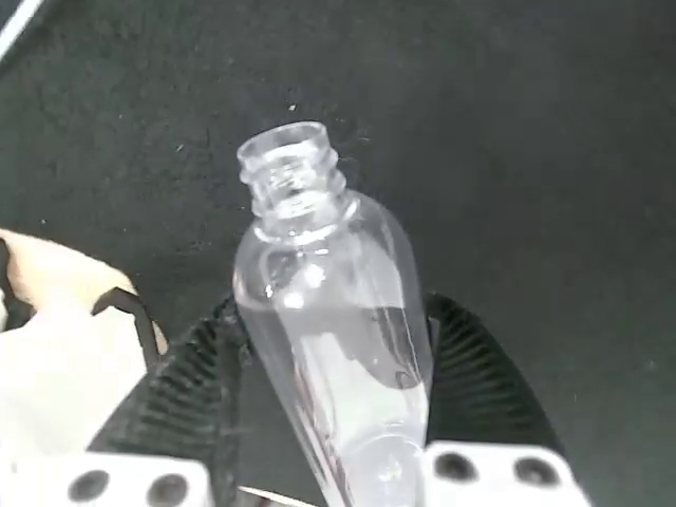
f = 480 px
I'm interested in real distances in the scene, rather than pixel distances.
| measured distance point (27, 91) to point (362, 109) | 10.5 centimeters |
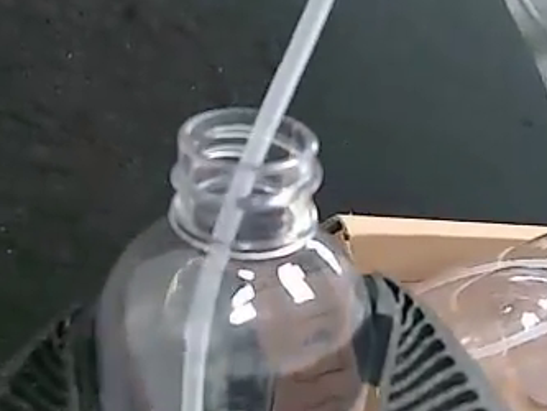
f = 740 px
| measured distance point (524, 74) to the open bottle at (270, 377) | 39.4 centimeters |
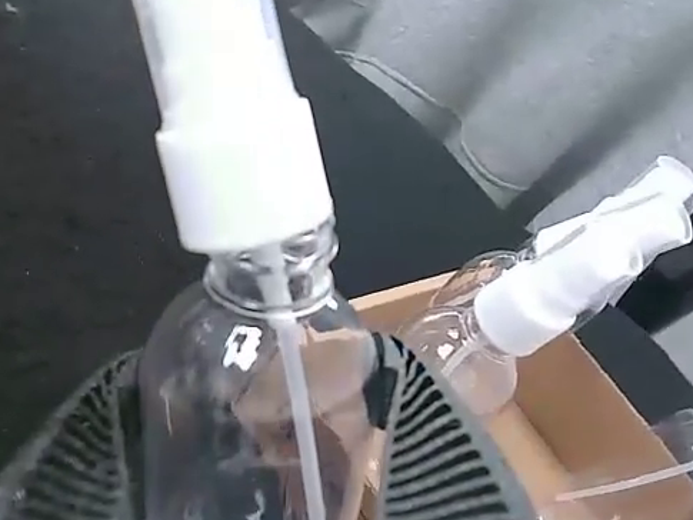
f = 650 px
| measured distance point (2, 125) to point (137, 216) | 7.8 centimeters |
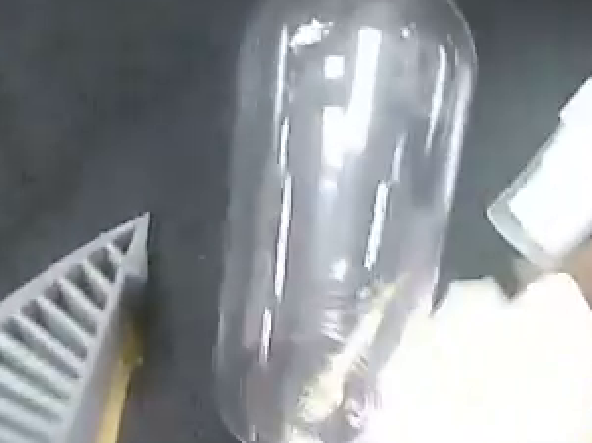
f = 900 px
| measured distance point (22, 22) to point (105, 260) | 7.6 centimeters |
